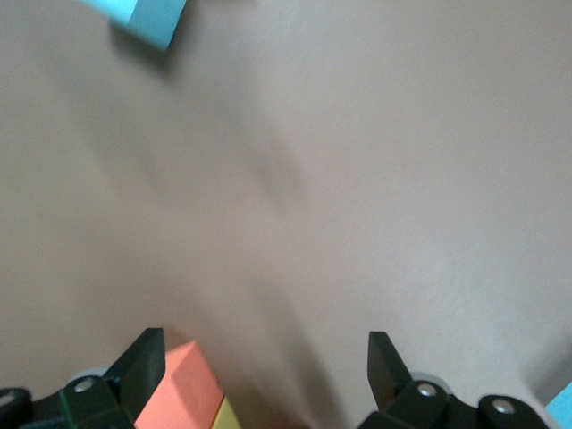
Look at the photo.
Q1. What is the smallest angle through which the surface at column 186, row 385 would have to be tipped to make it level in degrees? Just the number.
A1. 90

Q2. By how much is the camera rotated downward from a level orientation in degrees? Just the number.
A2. 80

